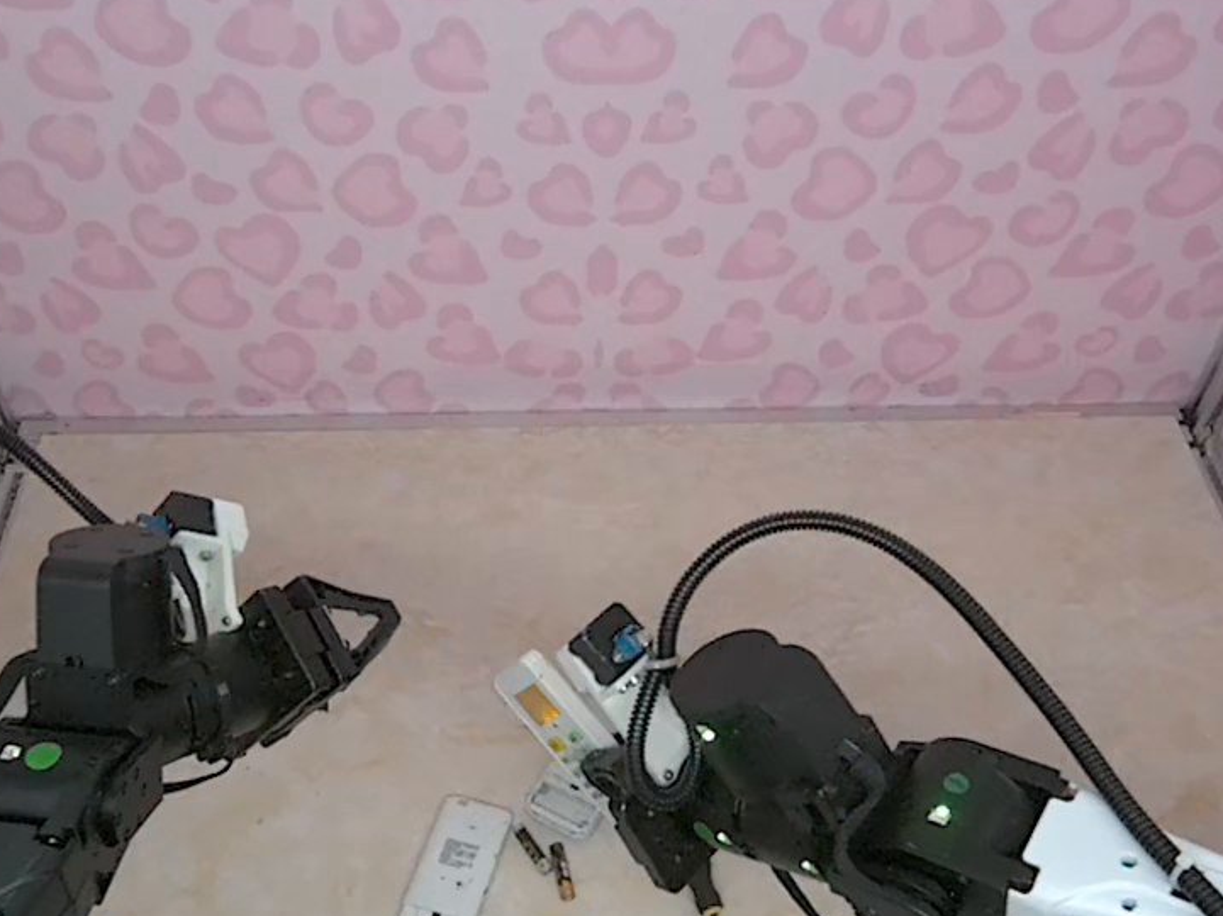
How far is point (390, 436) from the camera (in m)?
1.221
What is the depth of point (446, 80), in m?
1.000
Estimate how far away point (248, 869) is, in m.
0.936
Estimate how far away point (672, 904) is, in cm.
92.1
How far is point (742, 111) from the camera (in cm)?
102.3
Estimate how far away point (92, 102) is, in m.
0.999
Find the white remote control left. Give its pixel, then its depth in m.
(460, 857), 0.927 m
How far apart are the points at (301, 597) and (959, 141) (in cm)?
69.2
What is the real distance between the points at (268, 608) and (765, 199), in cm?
61.8
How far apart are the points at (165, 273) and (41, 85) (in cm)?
19.4
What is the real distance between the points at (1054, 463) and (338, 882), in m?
0.765
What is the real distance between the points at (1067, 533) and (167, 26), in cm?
87.6
